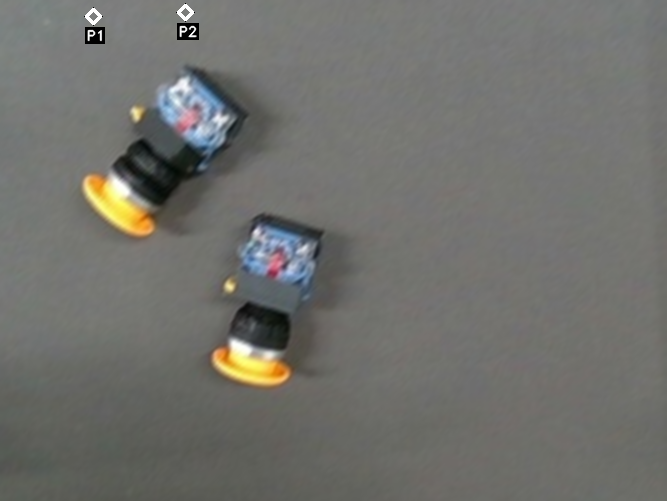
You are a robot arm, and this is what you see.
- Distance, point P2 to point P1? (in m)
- 0.044 m
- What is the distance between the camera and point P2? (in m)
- 0.421 m
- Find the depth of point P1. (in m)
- 0.426 m
